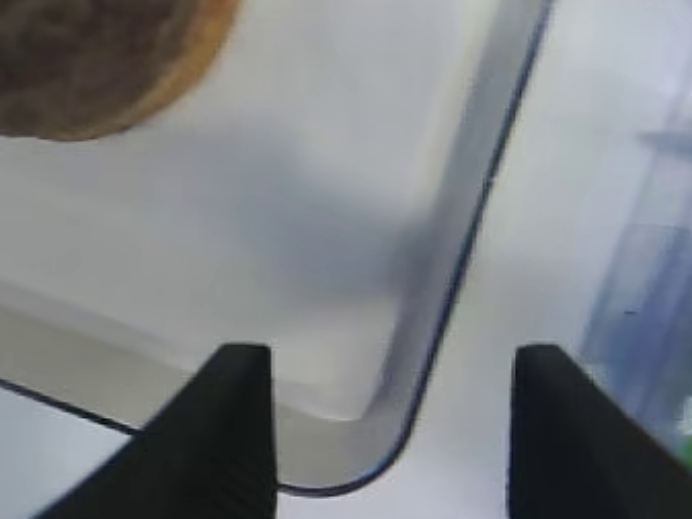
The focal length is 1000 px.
Q: I'd like the distance from the camera to the surface at <629, 142>.
A: 24.8 centimeters.
Q: If you stretched a string from the surface at <612, 357> straight to the surface at <491, 468>, how long would it be?
A: 4.7 centimeters.
Q: Give me the range from the camera to the surface at <493, 74>.
A: 24.9 centimeters.
Q: how far the surface at <426, 290> from the surface at <664, 177>
A: 6.8 centimeters.
Q: distance from camera to the surface at <426, 290>?
A: 26.9 centimeters.
Q: How far is the surface at <491, 468> from me, looking through this camera?
A: 28.2 centimeters.
